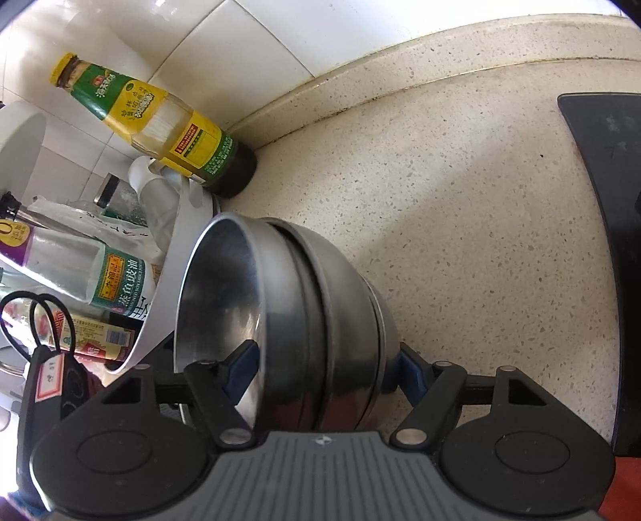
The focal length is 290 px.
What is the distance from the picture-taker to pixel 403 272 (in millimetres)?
183

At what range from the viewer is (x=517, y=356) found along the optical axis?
127 millimetres

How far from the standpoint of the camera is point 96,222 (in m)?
0.241

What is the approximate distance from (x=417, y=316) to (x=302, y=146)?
21.7 centimetres

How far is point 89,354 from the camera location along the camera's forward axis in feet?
0.821

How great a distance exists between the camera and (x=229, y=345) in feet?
0.554

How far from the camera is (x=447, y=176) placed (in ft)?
0.603

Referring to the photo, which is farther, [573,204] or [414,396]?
[573,204]

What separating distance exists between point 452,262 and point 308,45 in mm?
229

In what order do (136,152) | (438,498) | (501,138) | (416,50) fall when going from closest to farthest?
(438,498) → (501,138) → (416,50) → (136,152)

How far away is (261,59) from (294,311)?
0.892 feet

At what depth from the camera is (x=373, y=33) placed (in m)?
0.193

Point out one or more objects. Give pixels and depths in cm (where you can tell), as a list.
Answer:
- sauce bottle (160, 128): 23.5 cm
- dark board (609, 225)

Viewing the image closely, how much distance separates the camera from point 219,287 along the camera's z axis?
163 millimetres

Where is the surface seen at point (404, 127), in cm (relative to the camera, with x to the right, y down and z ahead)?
(6.8, -12.5, 22.0)

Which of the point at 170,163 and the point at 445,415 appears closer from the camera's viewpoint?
the point at 445,415

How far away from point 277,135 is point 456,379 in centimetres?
32.6

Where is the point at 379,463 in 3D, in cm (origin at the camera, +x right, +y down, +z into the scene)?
(1.1, 3.5, 4.8)
